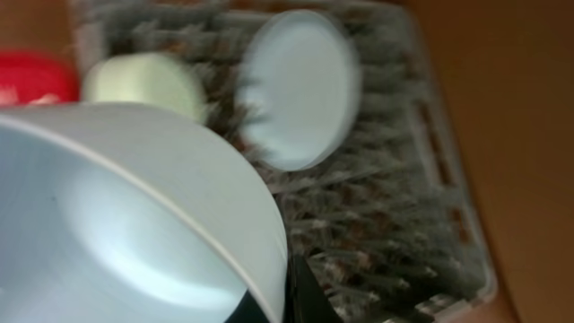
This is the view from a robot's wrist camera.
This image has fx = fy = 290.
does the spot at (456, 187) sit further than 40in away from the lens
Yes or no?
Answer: no
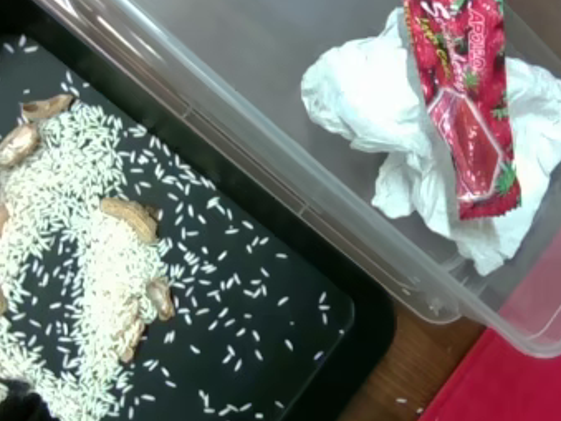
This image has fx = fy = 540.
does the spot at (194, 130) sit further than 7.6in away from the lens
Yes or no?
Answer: yes
